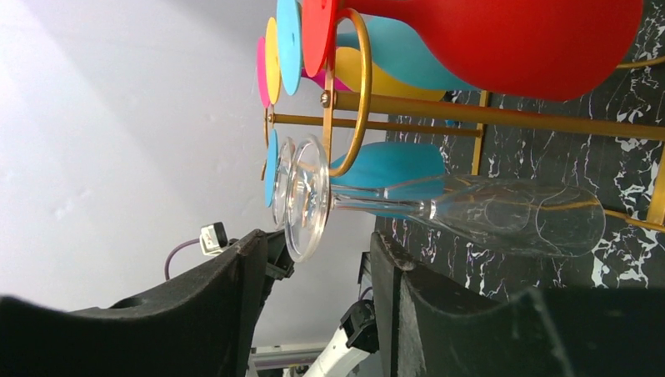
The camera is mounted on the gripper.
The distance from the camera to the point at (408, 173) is 346 mm.
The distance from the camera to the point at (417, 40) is 249 mm.
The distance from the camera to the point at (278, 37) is 283 mm.
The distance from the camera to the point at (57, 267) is 793 mm.
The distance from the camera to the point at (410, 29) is 250 mm.
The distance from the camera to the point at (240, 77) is 809 mm.
